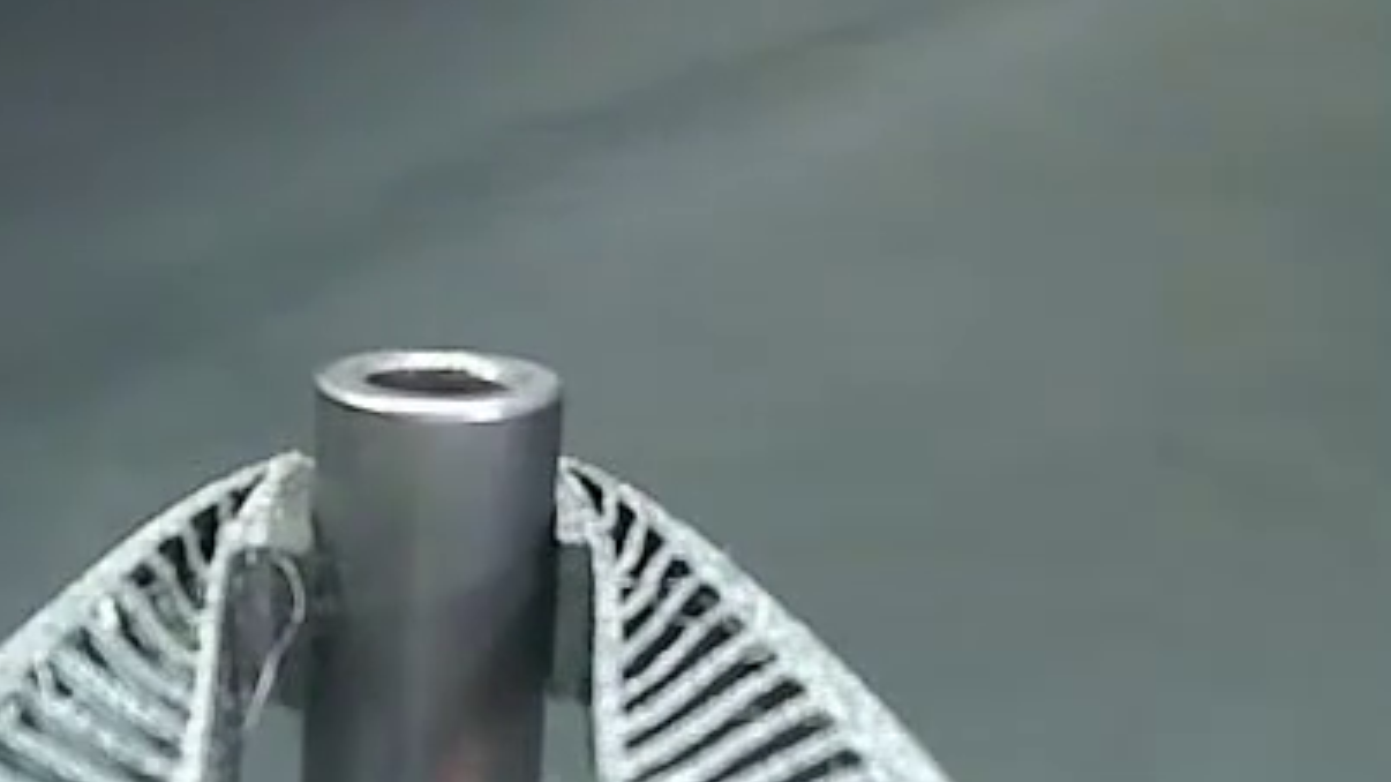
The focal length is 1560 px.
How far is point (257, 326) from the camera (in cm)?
27.4
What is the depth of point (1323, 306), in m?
0.294
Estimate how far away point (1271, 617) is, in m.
0.253
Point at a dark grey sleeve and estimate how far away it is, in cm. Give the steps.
Location: (427, 593)
Edge pixels: (312, 601), (551, 613)
Size in pixels = √((551 − 312)² + (613 − 601)²) = 239 px
Real size ≈ 1.9 cm
Depth = focal length × real size ÷ size in pixels = 1560 × 1.9 ÷ 239 = 12.4 cm
